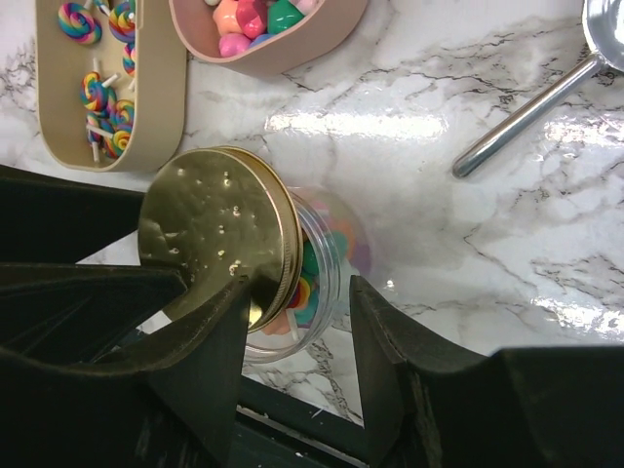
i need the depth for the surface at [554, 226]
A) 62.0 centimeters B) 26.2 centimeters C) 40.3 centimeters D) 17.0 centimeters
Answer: D) 17.0 centimeters
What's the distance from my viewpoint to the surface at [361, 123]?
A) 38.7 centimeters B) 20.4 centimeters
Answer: B) 20.4 centimeters
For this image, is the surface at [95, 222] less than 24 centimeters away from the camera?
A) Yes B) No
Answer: A) Yes
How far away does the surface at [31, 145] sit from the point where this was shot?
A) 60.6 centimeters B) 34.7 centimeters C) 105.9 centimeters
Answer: B) 34.7 centimeters
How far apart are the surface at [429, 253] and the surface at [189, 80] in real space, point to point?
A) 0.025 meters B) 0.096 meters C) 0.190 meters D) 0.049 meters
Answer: C) 0.190 meters
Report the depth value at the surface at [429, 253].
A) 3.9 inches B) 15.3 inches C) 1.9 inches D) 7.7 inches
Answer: D) 7.7 inches
